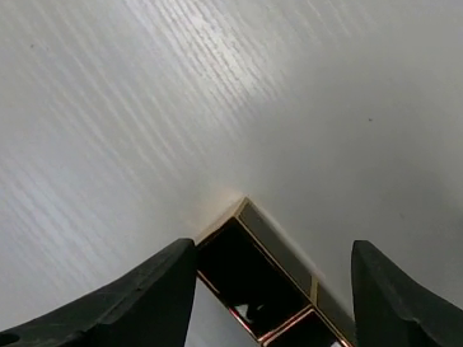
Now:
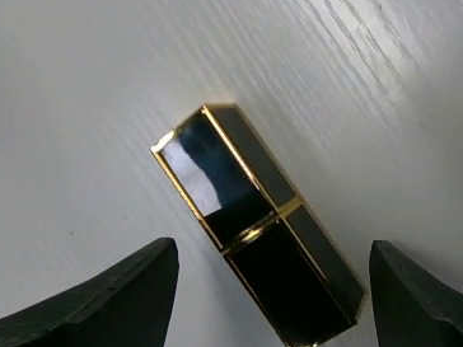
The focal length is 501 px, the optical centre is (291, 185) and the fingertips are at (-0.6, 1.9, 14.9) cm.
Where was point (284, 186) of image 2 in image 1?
[303, 271]
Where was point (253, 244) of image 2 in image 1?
[289, 330]
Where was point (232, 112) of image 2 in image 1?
[248, 209]
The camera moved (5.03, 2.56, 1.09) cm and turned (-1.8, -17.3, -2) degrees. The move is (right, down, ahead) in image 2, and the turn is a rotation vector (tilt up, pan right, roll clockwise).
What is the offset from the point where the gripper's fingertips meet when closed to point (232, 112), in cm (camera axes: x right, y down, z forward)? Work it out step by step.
Same point in image 1: (248, 209)
Lens distortion: small
With the camera's turn undone = (248, 209) rotated by (1.8, 17.3, 2) degrees = (400, 195)
Shift in x = 400 − 232 = 168 px
Pixels from centre = 400 − 291 = 109 px
Depth = (focal length × move right − pixels from centre × move ahead) ÷ shift = (501 × 5.03 − 109 × 1.09) ÷ 168 = (2520.03 − 118.81) ÷ 168 = 2401.22 ÷ 168 = 14.3 cm
Right of the camera = (x − centre x) × depth ÷ focal length = (232 − 291) × 14.3 ÷ 501 = -1.7 cm
Down from the camera = (y − centre y) × depth ÷ focal length = (112 − 185) × 14.3 ÷ 501 = -2.1 cm
From the fingertips = (right, down, depth) − fingertips = (-1.7, -2.1, 14.3) − (-0.6, 1.9, 14.9) = (-1.1, -4.0, -0.6) cm
If I closed now, would that point be between the fingertips? no
